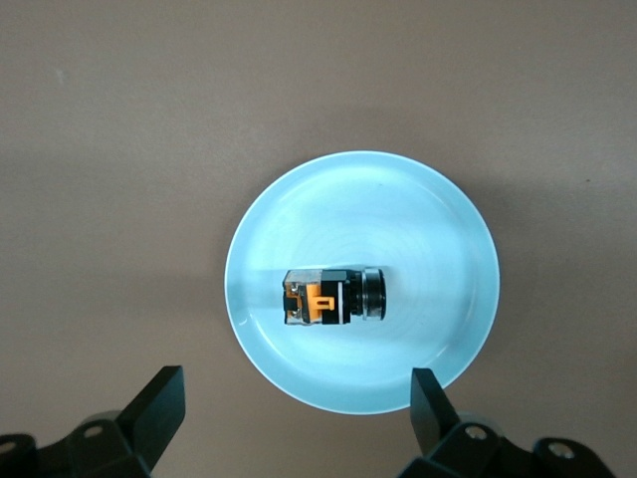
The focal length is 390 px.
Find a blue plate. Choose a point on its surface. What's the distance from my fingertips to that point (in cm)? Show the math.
Where the fingertips would meet: pixel (297, 389), depth ≈ 16.4 cm
Blue plate: pixel (356, 208), depth ≈ 26.4 cm
Forward = object depth - fingertip depth = 26.4 - 16.4 = 10.0 cm
Right of the fingertips ≈ 3.4 cm
Down from the fingertips ≈ -8.6 cm
Straight-line distance = √(forward² + right² + down²) = √(10.0² + 3.4² + (-8.6)²) = 13.6 cm
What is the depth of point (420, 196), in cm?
25.7
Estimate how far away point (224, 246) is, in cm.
27.9
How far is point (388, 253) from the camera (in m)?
0.270
